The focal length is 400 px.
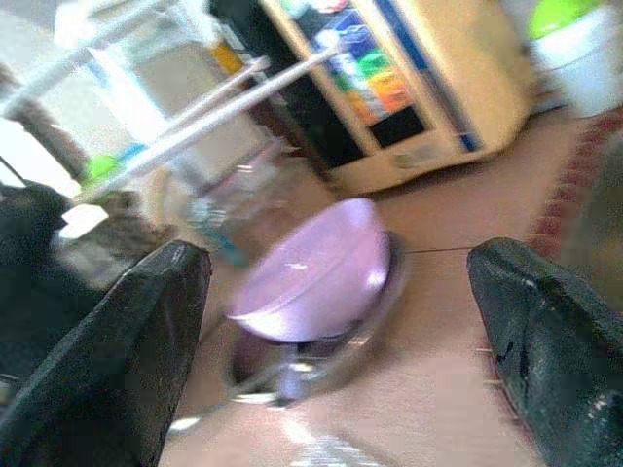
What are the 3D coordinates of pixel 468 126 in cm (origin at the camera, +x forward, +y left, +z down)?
(35.6, -14.4, -9.3)

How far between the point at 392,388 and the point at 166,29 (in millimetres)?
408

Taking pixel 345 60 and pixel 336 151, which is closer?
pixel 345 60

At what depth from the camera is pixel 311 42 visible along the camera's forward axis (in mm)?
398

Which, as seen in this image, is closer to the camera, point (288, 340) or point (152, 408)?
point (152, 408)

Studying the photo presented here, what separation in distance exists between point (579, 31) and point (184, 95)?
1.189ft

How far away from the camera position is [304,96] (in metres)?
0.46

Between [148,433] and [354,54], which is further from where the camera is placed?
[354,54]

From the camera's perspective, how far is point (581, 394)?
0.06 meters

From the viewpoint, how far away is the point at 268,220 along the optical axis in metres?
0.43

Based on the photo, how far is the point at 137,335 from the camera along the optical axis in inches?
2.40

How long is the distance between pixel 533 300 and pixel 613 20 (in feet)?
1.42

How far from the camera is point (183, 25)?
16.61 inches

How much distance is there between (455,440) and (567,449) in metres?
0.14

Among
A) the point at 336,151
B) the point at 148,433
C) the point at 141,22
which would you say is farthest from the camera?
the point at 336,151

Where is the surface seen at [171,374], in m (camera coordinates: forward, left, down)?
(0.074, 0.026, 0.028)

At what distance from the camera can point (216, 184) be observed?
1.397ft

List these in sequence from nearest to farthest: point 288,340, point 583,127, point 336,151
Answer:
1. point 288,340
2. point 583,127
3. point 336,151

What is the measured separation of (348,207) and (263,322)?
0.438 ft

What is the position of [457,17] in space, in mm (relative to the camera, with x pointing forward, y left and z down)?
(343, -129, -187)

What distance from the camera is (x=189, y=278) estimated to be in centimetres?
8.1

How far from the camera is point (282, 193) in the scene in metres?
0.44

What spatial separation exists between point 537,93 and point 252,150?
32.3 centimetres
